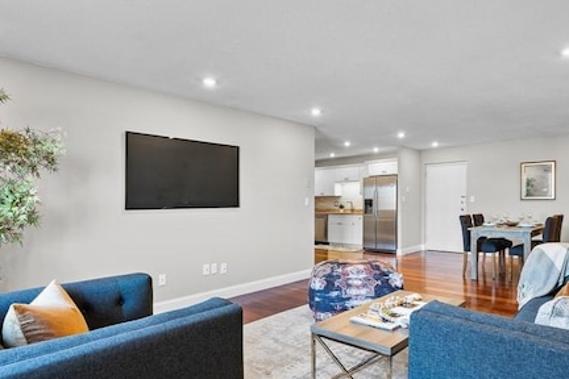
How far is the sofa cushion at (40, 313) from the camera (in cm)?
135.2
